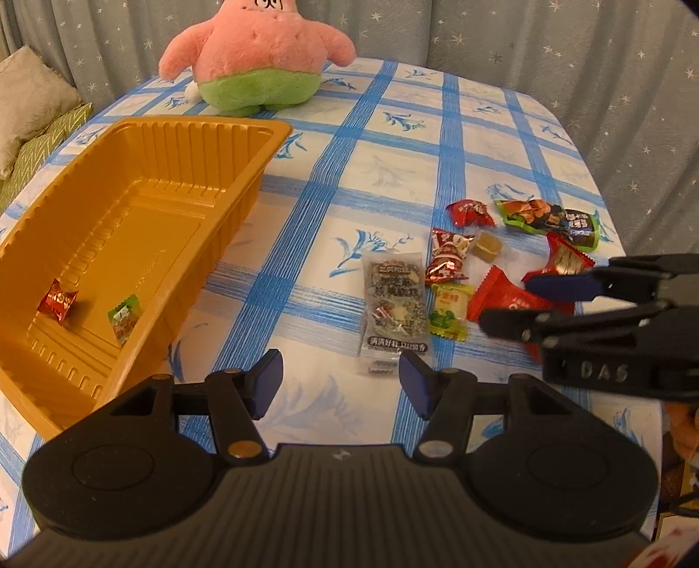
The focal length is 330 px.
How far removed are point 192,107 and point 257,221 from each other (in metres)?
0.283

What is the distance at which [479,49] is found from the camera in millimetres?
505

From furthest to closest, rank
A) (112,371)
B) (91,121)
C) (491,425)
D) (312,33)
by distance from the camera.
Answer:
(91,121), (312,33), (491,425), (112,371)

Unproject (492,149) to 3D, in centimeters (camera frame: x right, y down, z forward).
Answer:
(18.1, -15.2, 33.8)

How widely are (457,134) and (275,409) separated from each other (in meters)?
0.355

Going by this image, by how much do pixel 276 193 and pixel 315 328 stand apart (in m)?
0.136

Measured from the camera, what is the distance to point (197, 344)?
19.4 cm

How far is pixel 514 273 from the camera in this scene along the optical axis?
233 millimetres

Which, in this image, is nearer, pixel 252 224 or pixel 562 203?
pixel 252 224

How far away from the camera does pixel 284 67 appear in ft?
0.999

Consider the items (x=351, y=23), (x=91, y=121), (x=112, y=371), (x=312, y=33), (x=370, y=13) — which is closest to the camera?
(x=112, y=371)

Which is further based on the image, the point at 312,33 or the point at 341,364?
the point at 312,33

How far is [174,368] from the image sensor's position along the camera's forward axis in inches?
7.21

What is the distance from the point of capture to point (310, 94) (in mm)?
366

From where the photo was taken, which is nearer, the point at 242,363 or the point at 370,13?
the point at 242,363

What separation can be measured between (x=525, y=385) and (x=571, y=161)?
41.6 centimetres

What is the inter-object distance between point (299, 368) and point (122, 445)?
0.139 m

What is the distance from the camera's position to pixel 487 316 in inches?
6.72

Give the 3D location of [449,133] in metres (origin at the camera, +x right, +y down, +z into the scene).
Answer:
(0.131, -0.174, 0.352)

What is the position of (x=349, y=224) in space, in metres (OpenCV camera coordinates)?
(0.007, -0.042, 0.257)

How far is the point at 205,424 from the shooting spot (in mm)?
158

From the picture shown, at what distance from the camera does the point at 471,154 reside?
328 millimetres

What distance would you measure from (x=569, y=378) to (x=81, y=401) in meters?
0.280
